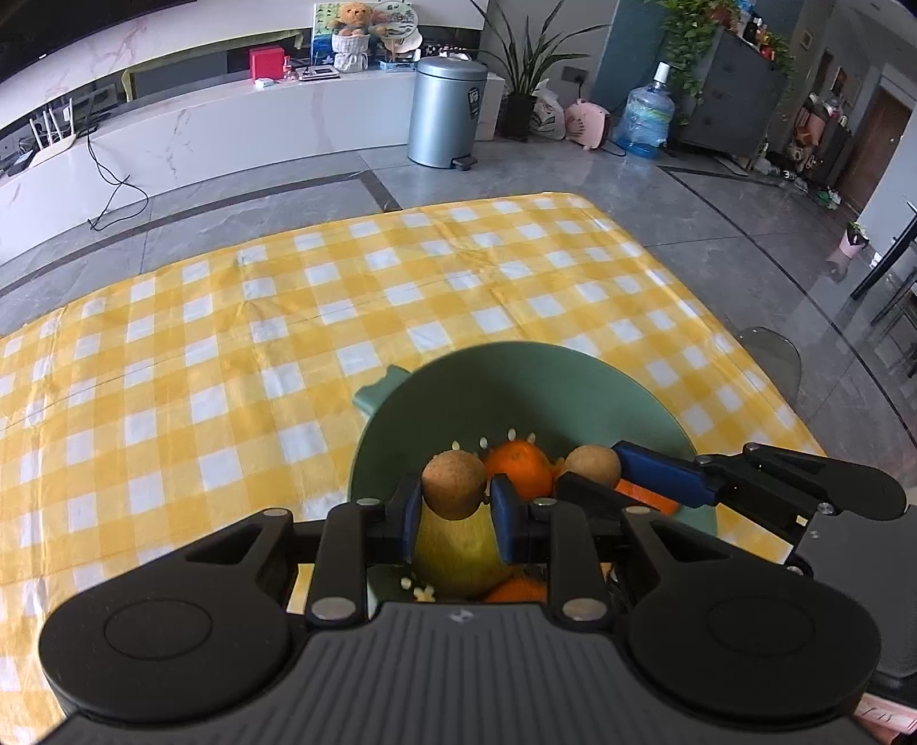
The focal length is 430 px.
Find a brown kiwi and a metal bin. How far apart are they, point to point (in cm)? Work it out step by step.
Brown kiwi: at (452, 485), depth: about 14.1 cm
Metal bin: at (447, 112), depth: about 126.2 cm
Difference across the image: about 96.8 cm
Depth difference = 126.2 - 14.1 = 112.1 cm
Straight-line distance = sqrt(difference across the image^2 + depth difference^2) = sqrt(96.8^2 + 112.1^2) = 148.1 cm
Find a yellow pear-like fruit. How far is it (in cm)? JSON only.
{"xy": [458, 549], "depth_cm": 19.7}
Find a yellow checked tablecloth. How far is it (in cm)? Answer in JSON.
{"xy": [228, 344], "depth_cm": 32.0}
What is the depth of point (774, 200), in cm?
231.9
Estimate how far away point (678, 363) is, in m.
0.39
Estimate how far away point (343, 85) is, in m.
1.22
